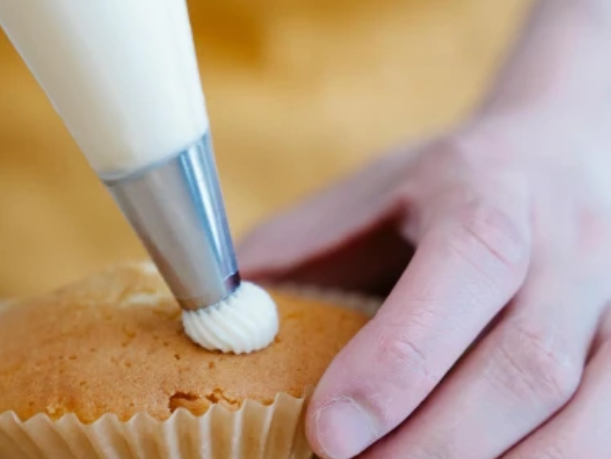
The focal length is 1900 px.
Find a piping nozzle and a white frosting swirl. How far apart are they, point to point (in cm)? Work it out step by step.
Piping nozzle: pixel (182, 224), depth ~ 30.6 cm
White frosting swirl: pixel (236, 322), depth ~ 32.5 cm
Offset in the image plane ~ 1.8 cm
Depth offset = 32.5 - 30.6 = 1.9 cm
Distance = sqrt(offset in the image plane**2 + depth offset**2) = sqrt(1.8**2 + 1.9**2) = 2.6 cm
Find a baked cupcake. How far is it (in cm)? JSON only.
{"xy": [146, 412], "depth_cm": 31.9}
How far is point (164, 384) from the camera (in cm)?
32.4
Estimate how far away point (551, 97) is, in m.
0.394
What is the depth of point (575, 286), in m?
0.346
